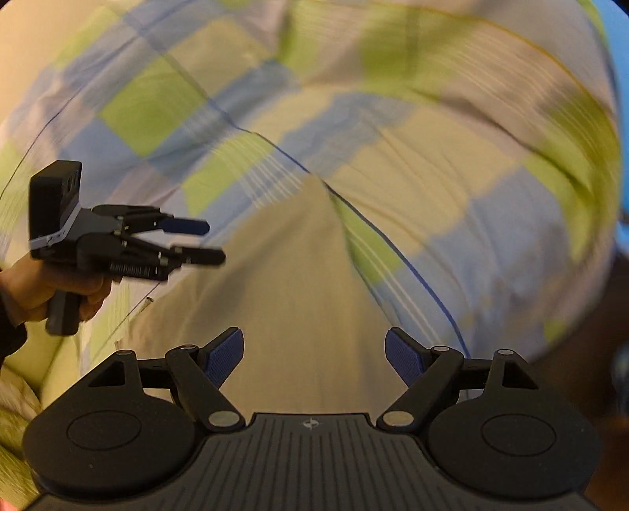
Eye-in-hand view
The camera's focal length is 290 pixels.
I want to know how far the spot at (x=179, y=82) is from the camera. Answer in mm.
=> The spot at (x=179, y=82) sits about 424 mm away.
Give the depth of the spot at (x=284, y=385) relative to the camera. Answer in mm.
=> Somewhere near 219 mm.
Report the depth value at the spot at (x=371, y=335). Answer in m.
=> The camera is 0.208 m from the spot at (x=371, y=335).
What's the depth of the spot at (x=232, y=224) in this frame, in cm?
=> I'd say 36.0 cm.
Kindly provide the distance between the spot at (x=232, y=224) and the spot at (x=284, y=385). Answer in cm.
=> 21.8 cm or so.
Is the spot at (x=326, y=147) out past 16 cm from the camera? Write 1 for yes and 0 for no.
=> 1
